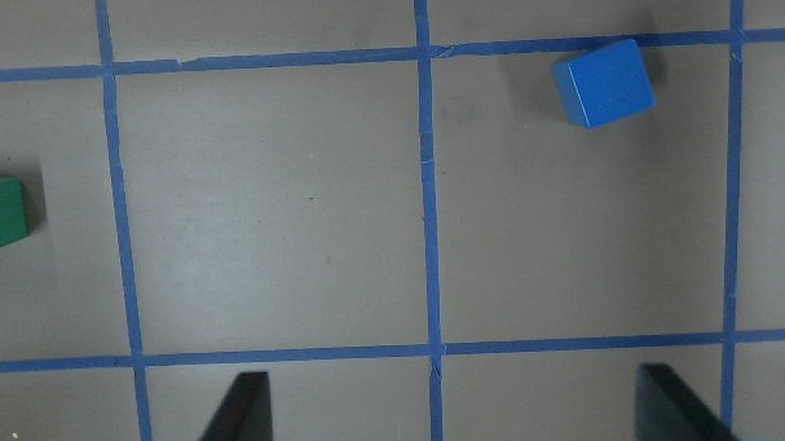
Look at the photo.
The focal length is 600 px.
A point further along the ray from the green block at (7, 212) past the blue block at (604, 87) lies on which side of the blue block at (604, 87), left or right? Right
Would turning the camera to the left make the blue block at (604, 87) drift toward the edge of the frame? Yes
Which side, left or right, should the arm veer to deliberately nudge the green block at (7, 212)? Left
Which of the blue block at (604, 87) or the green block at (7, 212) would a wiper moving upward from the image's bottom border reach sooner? The green block
